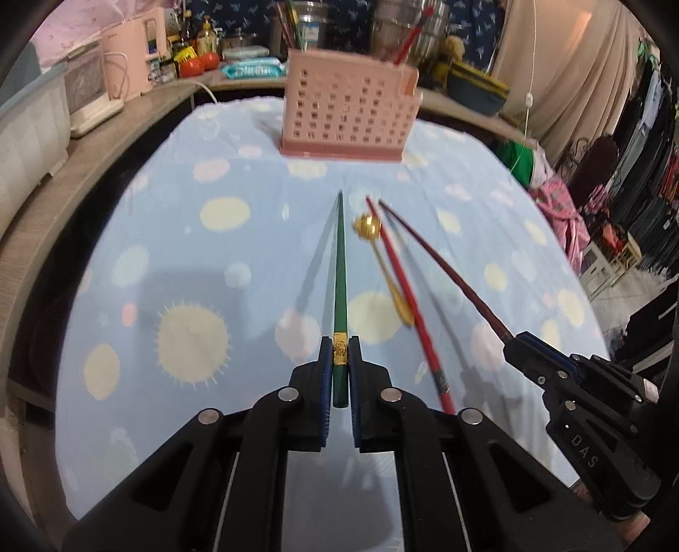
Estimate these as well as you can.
Prompt: Depth order question: does the surface at <286, 191> come after the surface at <174, 254> going away from the camera?
Response: Yes

Prompt: Along the optical axis, what's the offset from the surface at <320, 442> to the surface at <331, 131>? Give it in cm.
Response: Around 24.3 cm

Prompt: Depth to the surface at <404, 370>, please. Give it in cm.
Response: Around 18.7 cm

Prompt: Judge whether the surface at <126, 325> lies more than 40 cm away from the camera.
Response: No

